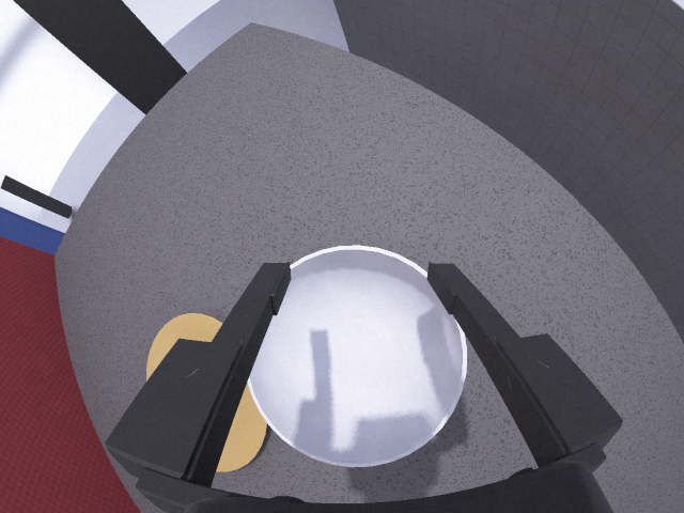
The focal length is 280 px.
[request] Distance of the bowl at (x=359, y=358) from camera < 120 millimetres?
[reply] No
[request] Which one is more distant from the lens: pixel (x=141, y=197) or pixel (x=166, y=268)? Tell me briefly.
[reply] Pixel (x=141, y=197) is the farther one.
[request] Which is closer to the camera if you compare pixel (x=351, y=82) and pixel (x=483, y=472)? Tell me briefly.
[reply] The nearer one is pixel (x=483, y=472).
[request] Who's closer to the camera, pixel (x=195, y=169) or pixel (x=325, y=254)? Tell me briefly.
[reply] I'd say pixel (x=325, y=254).
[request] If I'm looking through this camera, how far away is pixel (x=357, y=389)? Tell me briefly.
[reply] Close to 230 millimetres.
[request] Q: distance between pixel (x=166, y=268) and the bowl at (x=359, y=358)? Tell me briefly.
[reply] Around 276 millimetres.
